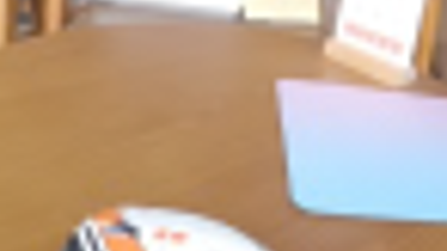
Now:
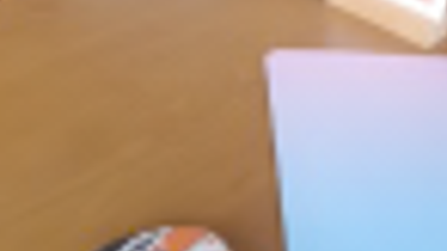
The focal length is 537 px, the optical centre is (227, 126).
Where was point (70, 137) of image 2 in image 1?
[139, 116]
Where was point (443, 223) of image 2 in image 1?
[396, 180]
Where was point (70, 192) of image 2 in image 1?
[142, 144]
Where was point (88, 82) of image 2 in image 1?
[149, 86]
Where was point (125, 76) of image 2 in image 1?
[176, 86]
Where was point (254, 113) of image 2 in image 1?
[268, 113]
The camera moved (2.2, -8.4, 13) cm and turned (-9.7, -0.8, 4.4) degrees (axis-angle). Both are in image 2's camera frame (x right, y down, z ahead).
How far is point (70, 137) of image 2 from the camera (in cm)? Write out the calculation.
Match in image 1: (139, 116)
Lens distortion: too large to triangulate
Estimated depth ≈ 30.1 cm
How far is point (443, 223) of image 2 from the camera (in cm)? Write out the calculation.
Match in image 1: (396, 180)
Lens distortion: too large to triangulate
Estimated depth ≈ 25.2 cm
